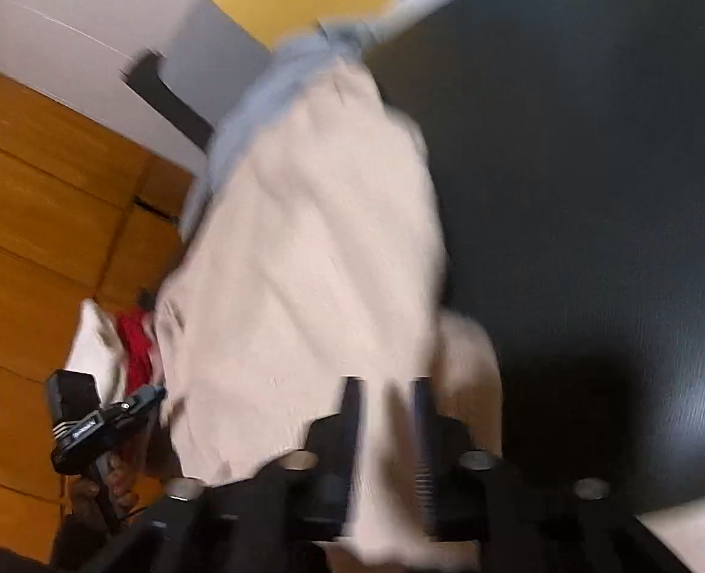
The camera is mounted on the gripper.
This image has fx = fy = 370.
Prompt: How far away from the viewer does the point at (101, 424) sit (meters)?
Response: 0.304 m

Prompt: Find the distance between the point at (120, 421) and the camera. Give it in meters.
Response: 0.348 m

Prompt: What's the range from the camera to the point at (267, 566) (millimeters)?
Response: 51 mm

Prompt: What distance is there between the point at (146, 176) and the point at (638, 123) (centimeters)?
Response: 176.9 cm

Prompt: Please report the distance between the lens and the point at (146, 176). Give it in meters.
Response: 1.464 m

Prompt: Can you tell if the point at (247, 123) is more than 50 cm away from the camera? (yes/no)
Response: yes

